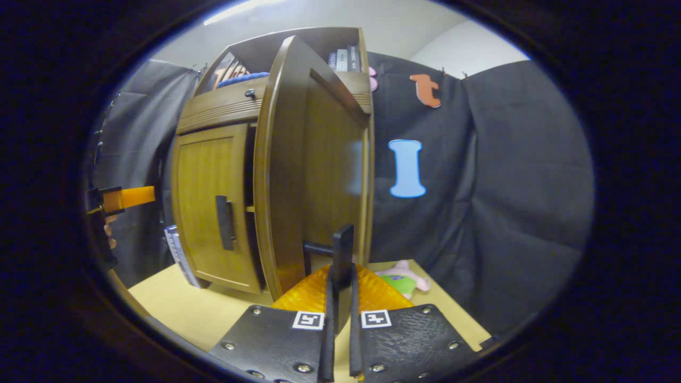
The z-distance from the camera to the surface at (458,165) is 29.3 in.
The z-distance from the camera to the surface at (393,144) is 29.2 in.
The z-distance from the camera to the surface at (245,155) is 13.0 in.
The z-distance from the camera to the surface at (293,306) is 2.9 in.
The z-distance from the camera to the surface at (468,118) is 28.4 in.
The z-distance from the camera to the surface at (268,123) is 3.9 in.
